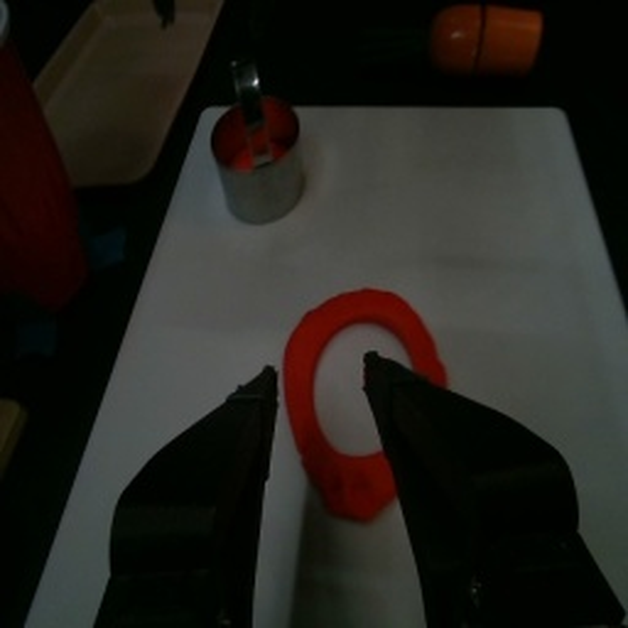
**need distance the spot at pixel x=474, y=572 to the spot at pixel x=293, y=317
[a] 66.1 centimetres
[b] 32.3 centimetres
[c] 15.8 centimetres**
[c]

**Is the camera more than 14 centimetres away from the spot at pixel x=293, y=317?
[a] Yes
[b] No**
[a]

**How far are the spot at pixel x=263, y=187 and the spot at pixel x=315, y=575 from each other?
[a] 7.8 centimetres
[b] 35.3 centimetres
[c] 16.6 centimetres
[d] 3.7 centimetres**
[c]

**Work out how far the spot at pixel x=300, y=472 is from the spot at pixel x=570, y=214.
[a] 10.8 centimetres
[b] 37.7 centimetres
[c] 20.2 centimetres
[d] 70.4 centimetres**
[c]

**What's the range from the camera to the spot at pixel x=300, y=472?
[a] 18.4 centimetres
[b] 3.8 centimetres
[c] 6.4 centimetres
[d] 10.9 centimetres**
[a]

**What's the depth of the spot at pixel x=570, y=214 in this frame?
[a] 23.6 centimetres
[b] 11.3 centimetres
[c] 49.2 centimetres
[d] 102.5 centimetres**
[a]

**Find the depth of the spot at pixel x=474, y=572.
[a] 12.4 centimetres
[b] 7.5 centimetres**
[b]

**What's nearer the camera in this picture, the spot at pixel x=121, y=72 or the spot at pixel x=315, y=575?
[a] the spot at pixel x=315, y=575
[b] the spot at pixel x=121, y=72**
[a]

